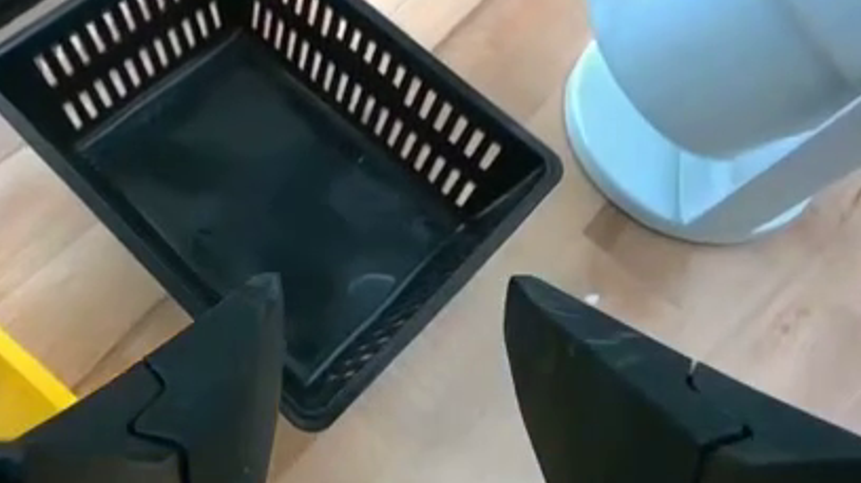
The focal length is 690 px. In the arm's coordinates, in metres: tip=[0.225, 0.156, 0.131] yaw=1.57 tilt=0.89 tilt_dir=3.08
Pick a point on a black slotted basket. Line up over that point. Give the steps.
Black slotted basket: at (269, 159)
Where the gripper would land: (353, 410)
Gap right in the image ≈ -0.027 m
Gap up in the image ≈ 0.105 m
Image right, in the arm's axes = (cos(yaw), sin(yaw)) = (cos(1.57), sin(1.57)) = (0.001, 1.000)
Image up, in the arm's axes = (-sin(yaw), cos(yaw)) = (-1.000, 0.001)
Move = gap right · image right + gap up · image up = -0.027 · (0.001, 1.000) + 0.105 · (-1.000, 0.001) = (-0.105, -0.027) m
New position = tip + move = (0.225, 0.156) + (-0.105, -0.027) = (0.120, 0.129) m
Distance to move = √((-0.105)² + (-0.027)²) = 0.108 m
Already lined up (within 0.02 m)? 0.108 ≥ 0.02, so no
